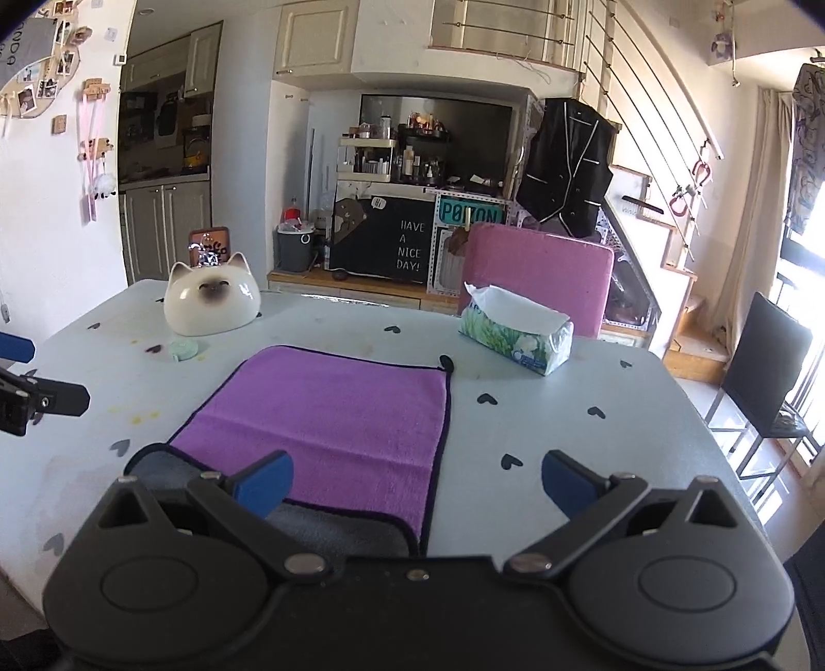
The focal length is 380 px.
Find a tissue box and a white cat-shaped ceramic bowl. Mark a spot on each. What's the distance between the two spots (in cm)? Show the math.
Tissue box: at (531, 334), depth: about 54.7 cm
White cat-shaped ceramic bowl: at (207, 299), depth: about 54.3 cm
Gap in the image plane: about 50.8 cm
Depth gap = 54.7 - 54.3 = 0.4 cm
Distance = sqrt(gap in the image plane^2 + depth gap^2) = sqrt(50.8^2 + 0.4^2) = 50.8 cm
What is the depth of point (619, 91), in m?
1.45
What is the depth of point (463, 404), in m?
0.49
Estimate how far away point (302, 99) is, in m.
2.00
